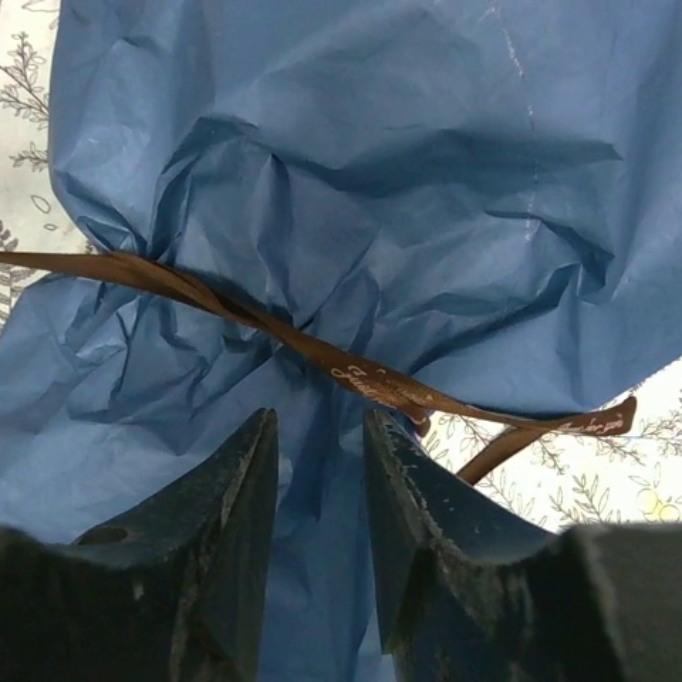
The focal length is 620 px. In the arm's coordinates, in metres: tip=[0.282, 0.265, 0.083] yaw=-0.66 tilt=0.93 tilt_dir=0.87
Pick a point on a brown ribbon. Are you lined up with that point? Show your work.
Brown ribbon: at (182, 284)
Spot straight below the gripper: (317, 420)
Offset right in the image ≈ -0.037 m
Offset up in the image ≈ 0.037 m
Image right, in the arm's axes = (cos(yaw), sin(yaw)) = (cos(-0.66), sin(-0.66)) = (0.790, -0.613)
Image up, in the arm's axes = (-sin(yaw), cos(yaw)) = (0.613, 0.790)
Move = offset right * image right + offset up * image up = -0.037 * (0.790, -0.613) + 0.037 * (0.613, 0.790) = (-0.007, 0.052) m
Goal = tip + move = (0.282, 0.265) + (-0.007, 0.052) = (0.275, 0.317) m
Length of the move = sqrt((-0.007)^2 + 0.052^2) = 0.052 m
Lined up (within 0.02 m)? 0.052 >= 0.02, so no
